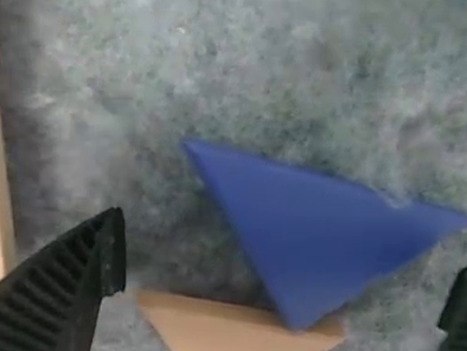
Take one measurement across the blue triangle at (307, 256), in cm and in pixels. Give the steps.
Real span: about 3.4 cm
Endpoints: (289, 326), (329, 177)
Apparent span = sqrt((329 - 289)^2 + (326 - 177)^2) = 154 px
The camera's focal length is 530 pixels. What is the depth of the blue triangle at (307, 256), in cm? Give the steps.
Depth = focal length * real span / apparent span = 530 * 3.4 / 154 = 11.7 cm
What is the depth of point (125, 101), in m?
0.116
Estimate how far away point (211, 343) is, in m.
0.119
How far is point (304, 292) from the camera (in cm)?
11.6
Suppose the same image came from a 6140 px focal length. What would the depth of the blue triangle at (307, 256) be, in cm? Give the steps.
Depth = focal length * real span / apparent span = 6140 * 3.4 / 154 = 135.6 cm
